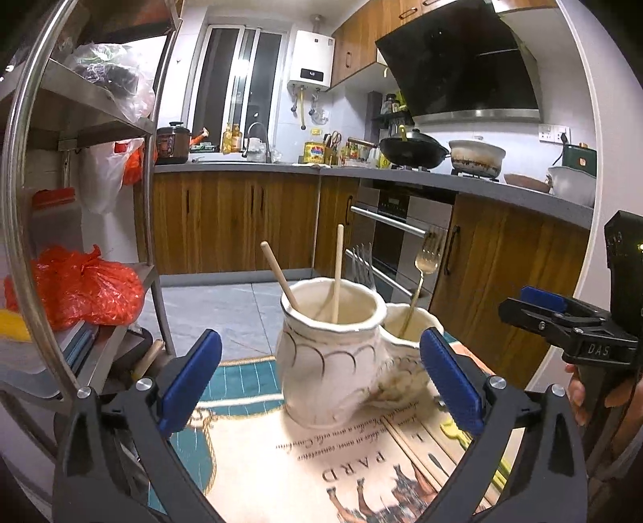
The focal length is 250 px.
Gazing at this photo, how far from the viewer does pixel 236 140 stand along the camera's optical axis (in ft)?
5.757

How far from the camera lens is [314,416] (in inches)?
7.48

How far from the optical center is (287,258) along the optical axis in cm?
166.1

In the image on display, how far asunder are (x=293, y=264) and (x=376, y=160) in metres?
0.970

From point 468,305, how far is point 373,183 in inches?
25.64

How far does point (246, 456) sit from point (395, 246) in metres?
0.847

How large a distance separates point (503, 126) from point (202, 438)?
4.777 ft

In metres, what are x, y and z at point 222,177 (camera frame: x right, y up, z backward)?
(-0.565, 0.509, -1.320)

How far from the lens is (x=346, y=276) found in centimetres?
128.5

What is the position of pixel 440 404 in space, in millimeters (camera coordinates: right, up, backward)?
(142, -164, -229)

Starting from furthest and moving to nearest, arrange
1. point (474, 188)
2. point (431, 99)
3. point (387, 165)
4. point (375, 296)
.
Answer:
point (387, 165)
point (431, 99)
point (474, 188)
point (375, 296)

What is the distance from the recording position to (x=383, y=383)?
201 mm

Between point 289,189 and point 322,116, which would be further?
point 322,116

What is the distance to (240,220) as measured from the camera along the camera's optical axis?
1454 millimetres

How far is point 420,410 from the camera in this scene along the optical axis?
0.751 feet

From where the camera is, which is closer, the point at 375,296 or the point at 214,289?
the point at 375,296

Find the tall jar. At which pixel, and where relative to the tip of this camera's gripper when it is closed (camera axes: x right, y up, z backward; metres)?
(331, 354), offset (0.009, -0.029, -0.035)

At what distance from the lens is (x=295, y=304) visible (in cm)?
18.0
